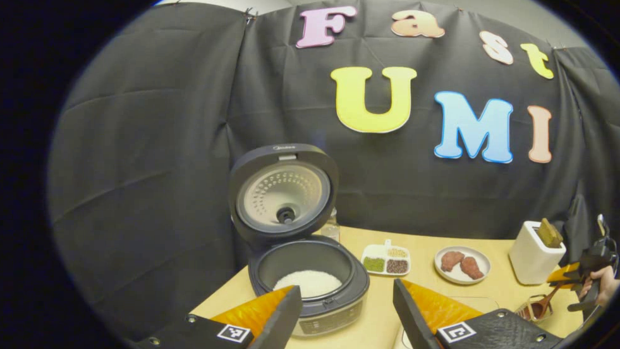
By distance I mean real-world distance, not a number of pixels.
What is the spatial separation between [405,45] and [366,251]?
0.991 meters

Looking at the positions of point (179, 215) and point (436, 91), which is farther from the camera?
point (179, 215)

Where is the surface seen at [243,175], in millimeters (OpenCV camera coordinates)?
(-121, 0, 352)

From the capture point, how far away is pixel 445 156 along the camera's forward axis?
0.687 m

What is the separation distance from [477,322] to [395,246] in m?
0.717

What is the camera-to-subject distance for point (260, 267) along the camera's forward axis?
39.4cm

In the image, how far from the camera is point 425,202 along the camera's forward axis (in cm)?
75.8

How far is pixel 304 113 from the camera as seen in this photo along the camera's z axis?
879 millimetres

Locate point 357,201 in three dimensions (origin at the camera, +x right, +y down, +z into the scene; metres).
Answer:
(0.210, 0.136, 0.877)

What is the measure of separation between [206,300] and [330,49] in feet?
3.849

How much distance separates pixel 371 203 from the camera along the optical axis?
2.798 ft

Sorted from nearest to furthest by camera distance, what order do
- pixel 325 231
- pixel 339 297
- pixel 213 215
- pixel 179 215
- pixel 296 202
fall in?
pixel 339 297 → pixel 296 202 → pixel 325 231 → pixel 179 215 → pixel 213 215

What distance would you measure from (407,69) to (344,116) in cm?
36.2

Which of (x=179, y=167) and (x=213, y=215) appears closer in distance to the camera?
(x=179, y=167)

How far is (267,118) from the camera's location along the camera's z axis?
930 mm

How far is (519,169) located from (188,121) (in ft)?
5.031

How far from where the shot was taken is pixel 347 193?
88.6 centimetres

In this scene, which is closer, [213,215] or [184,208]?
[184,208]

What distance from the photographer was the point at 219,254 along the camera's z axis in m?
0.909

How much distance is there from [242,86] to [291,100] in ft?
1.010

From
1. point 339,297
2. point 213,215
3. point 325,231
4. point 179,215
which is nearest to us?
point 339,297

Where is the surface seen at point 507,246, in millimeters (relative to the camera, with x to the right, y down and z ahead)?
(839, 345, 497)

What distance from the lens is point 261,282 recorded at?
344 mm
